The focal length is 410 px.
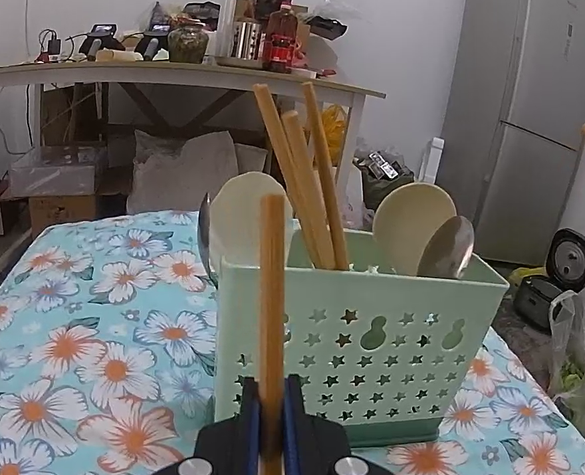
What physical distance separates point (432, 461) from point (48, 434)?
0.879 feet

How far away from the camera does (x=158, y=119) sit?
70.22 inches

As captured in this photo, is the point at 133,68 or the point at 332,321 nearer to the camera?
the point at 332,321

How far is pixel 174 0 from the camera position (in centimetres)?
183.5

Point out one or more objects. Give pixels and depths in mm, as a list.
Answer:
- green holder [356, 351]: 231 mm

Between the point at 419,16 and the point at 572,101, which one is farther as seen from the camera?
the point at 419,16

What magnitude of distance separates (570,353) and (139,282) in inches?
49.35

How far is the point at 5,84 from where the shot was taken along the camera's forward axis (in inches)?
32.28

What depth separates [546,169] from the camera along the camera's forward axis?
5.887ft

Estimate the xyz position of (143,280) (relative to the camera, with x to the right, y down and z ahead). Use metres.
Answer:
(-0.146, 0.040, 0.382)

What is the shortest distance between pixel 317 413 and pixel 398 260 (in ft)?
0.370

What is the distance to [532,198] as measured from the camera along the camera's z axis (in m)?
1.851

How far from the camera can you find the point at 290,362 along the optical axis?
226 mm

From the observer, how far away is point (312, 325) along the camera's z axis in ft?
0.717

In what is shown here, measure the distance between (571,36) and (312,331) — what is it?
2.189m

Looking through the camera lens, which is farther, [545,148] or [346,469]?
[545,148]

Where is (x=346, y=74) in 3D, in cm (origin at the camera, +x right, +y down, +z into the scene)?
(29.8, -89.8, 210.3)

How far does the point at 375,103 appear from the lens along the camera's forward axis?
7.136 ft
